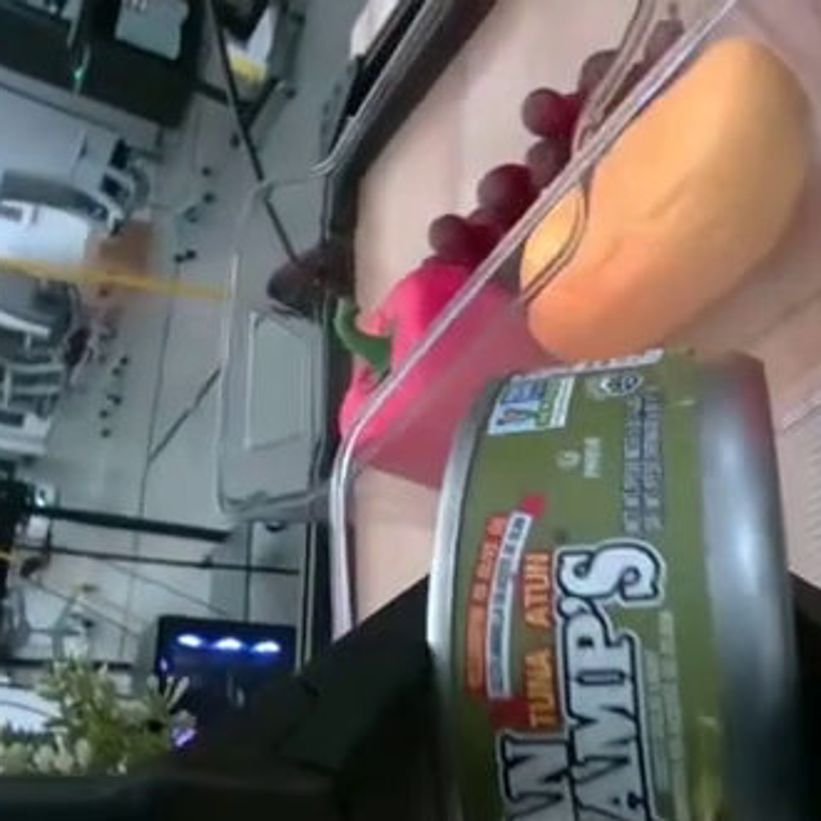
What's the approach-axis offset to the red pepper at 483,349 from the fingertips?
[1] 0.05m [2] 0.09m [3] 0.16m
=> 3
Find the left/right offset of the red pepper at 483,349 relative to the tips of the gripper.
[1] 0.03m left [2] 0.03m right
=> 1
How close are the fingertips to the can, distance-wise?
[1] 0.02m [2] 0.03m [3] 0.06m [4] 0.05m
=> 2
